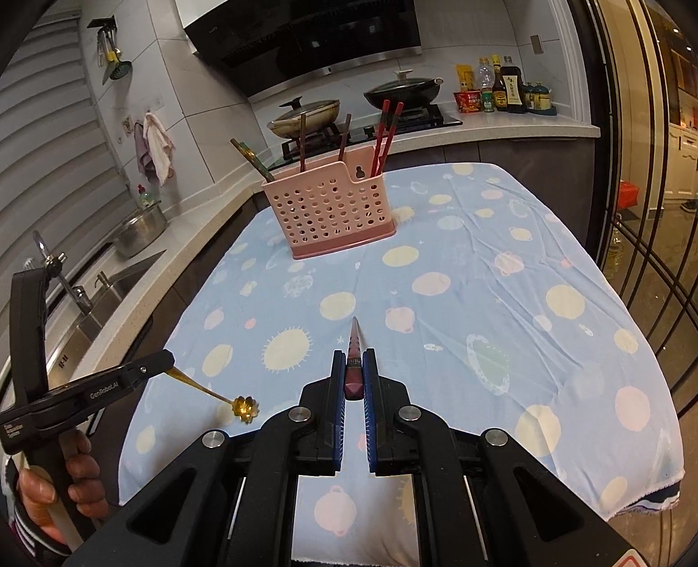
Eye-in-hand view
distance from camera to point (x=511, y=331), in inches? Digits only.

9.7

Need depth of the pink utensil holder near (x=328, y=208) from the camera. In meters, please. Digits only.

0.428

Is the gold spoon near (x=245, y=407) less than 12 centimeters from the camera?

nope

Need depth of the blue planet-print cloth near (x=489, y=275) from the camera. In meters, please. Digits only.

0.315

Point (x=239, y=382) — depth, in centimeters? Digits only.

30.1

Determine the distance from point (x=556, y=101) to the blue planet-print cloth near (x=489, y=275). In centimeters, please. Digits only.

113.7

